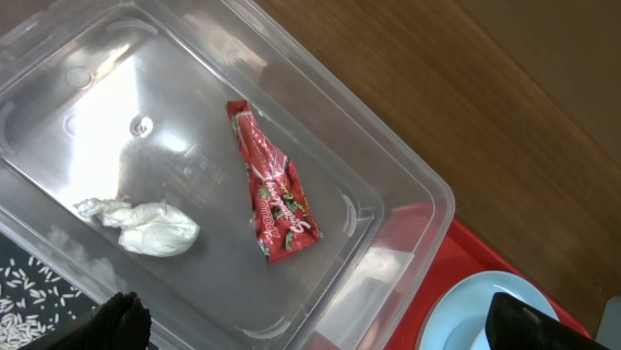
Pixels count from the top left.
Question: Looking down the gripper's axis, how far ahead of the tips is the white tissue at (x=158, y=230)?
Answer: Still 5.4 inches.

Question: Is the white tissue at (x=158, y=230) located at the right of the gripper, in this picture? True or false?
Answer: False

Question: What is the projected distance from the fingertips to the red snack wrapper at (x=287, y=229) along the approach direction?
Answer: Around 7.1 inches forward.

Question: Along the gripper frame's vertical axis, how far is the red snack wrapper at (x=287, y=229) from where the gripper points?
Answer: Shift 3.6 inches down.

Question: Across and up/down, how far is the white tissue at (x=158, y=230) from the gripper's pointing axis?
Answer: Move the gripper 4.4 inches left and 2.5 inches down.

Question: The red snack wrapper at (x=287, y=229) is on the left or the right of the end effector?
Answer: Looks like left.

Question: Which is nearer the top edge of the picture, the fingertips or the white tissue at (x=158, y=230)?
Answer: The white tissue at (x=158, y=230) is closer to the top edge than the fingertips.

